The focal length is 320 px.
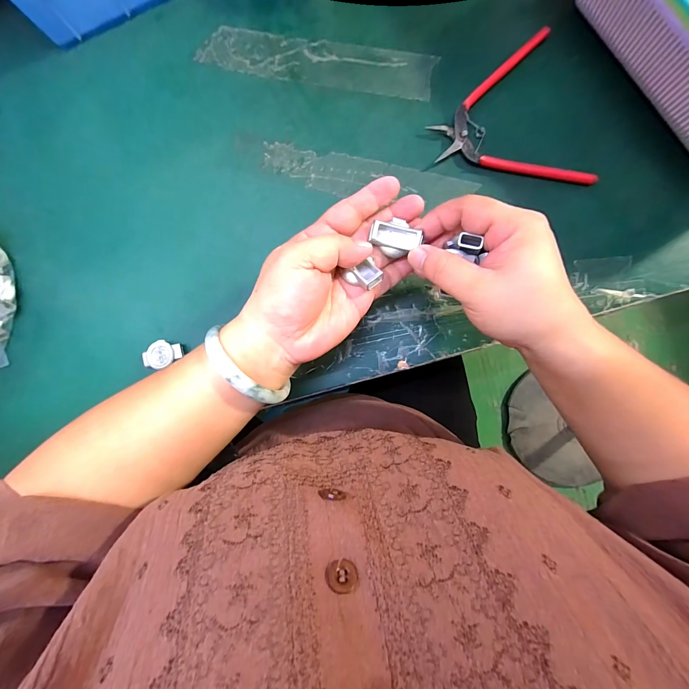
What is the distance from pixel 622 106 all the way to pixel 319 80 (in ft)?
0.907

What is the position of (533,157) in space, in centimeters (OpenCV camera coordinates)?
(17.8, -17.6, 30.4)

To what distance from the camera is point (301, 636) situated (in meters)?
0.122

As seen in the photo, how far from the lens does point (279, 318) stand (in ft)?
0.637

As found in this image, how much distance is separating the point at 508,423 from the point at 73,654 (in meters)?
1.041

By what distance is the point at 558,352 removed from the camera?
7.54 inches

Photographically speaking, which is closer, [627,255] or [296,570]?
[296,570]

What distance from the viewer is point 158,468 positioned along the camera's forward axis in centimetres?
20.0

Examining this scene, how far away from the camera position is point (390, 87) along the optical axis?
305 millimetres

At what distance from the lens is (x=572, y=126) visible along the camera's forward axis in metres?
0.296

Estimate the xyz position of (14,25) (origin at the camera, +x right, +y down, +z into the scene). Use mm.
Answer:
(-335, -325, 327)

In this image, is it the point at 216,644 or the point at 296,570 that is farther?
the point at 296,570

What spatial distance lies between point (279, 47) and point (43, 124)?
250 mm

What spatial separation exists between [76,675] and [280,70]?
0.435 meters

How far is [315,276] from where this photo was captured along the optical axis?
0.190 meters

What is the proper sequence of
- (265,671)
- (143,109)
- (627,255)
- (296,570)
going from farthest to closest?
(143,109)
(627,255)
(296,570)
(265,671)

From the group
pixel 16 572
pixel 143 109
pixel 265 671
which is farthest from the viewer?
pixel 143 109

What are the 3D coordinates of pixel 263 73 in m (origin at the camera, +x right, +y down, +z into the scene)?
(-0.079, -0.265, 0.314)

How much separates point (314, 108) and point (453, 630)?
1.285ft

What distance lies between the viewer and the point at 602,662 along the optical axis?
0.382 feet

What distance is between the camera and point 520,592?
133 millimetres

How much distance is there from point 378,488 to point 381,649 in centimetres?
6.5

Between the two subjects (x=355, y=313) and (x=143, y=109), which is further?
(x=143, y=109)
